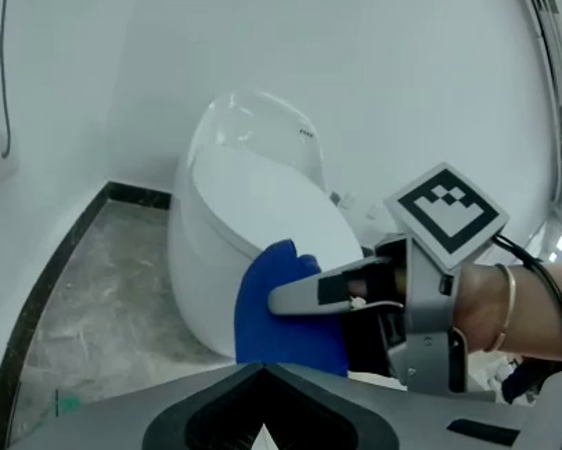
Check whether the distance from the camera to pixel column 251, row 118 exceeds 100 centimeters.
no

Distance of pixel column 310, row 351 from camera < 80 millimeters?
no

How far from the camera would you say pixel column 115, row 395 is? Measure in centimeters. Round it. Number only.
28

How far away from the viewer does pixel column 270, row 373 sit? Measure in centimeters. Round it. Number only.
8

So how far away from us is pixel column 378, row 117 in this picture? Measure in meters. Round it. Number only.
1.04

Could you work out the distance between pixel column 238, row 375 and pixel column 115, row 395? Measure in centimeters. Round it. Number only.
49

